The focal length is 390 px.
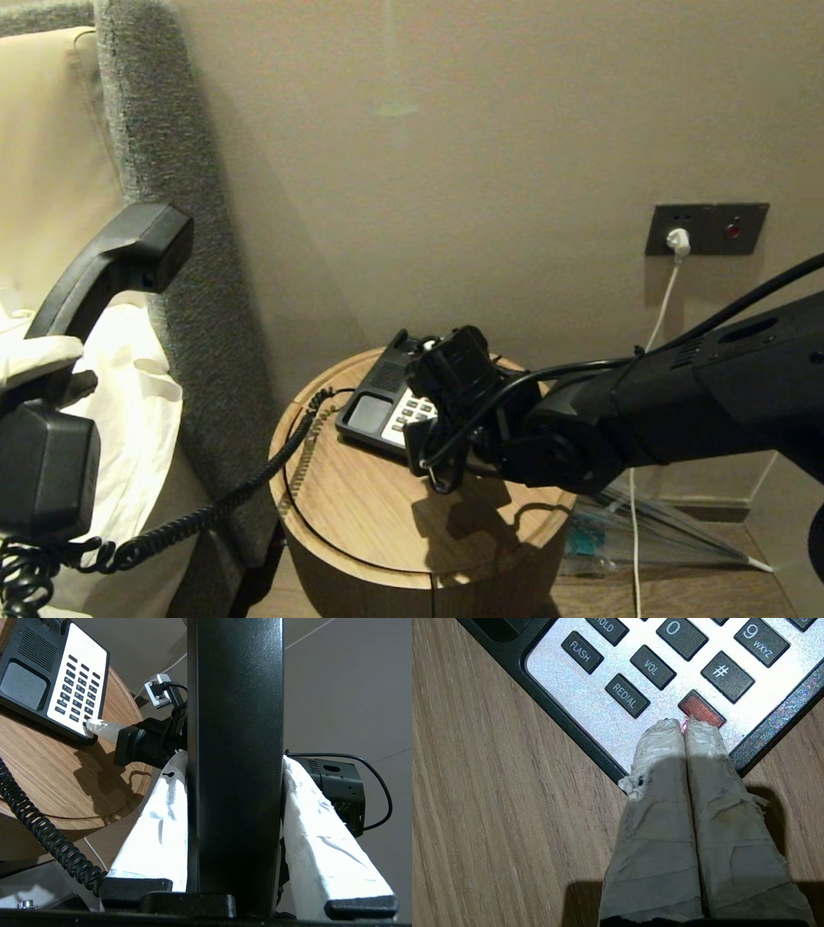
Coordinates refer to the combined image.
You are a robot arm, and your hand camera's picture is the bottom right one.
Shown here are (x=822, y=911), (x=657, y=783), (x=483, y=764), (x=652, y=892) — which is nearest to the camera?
(x=652, y=892)

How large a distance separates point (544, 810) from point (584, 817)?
0.018 m

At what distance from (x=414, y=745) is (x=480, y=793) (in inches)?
1.52

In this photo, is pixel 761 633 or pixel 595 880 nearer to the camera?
pixel 761 633

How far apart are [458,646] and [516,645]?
56mm

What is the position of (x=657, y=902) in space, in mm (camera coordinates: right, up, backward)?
(8, -25, -77)

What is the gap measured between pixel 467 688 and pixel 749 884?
150mm

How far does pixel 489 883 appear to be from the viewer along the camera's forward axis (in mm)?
172

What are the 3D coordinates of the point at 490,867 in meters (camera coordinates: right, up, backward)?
(-0.054, -0.040, -0.173)

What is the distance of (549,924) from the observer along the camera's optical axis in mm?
167

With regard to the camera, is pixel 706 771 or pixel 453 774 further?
pixel 453 774

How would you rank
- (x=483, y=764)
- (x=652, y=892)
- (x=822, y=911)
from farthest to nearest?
(x=483, y=764)
(x=822, y=911)
(x=652, y=892)

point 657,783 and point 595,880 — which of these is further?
point 595,880

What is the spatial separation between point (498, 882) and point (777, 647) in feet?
0.465

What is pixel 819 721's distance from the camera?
0.152 m

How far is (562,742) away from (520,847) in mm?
48

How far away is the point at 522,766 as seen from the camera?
0.566 feet

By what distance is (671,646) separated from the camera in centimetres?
12.4

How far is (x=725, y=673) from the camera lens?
0.120 meters

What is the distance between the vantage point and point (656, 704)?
0.418 ft

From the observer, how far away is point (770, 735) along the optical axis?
118mm

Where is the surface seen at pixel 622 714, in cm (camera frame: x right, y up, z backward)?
(0.2, 1.9, -13.1)

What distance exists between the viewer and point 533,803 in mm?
171
